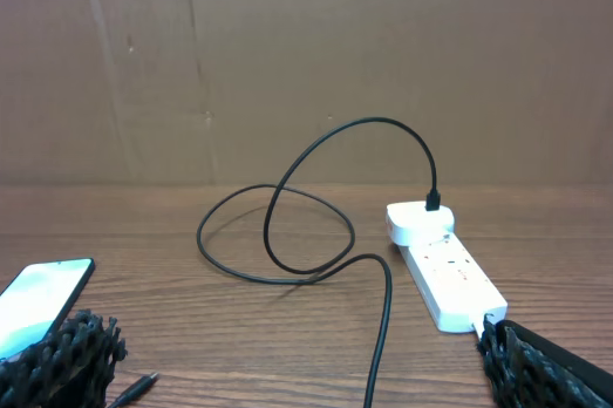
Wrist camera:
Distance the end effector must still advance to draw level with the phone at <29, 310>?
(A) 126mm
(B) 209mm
B
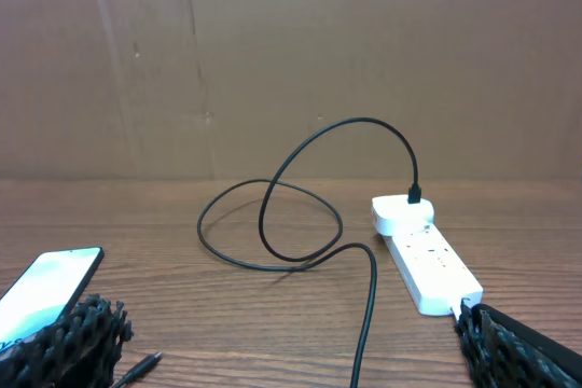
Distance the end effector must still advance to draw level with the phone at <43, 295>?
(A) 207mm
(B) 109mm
A
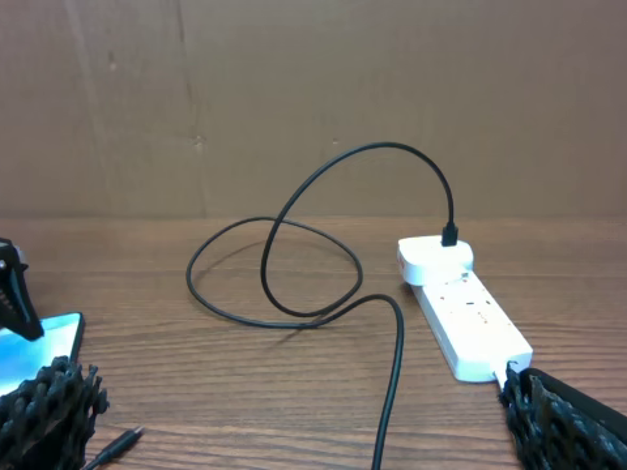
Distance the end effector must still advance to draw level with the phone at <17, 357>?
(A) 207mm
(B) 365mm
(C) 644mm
A
